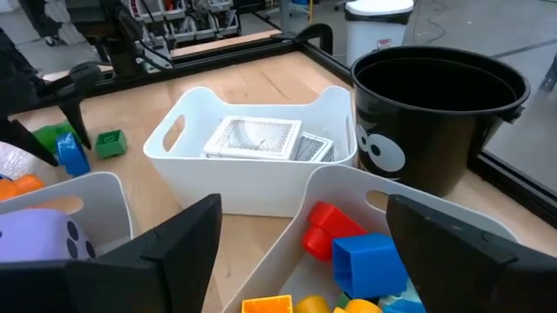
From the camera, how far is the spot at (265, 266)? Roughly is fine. 19 cm
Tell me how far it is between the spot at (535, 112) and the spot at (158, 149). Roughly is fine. 243 cm
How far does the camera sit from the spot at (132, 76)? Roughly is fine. 54 cm
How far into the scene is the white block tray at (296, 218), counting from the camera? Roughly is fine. 21 cm
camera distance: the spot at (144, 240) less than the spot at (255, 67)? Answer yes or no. yes
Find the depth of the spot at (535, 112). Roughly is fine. 186 cm
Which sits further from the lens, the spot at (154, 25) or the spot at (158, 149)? the spot at (154, 25)
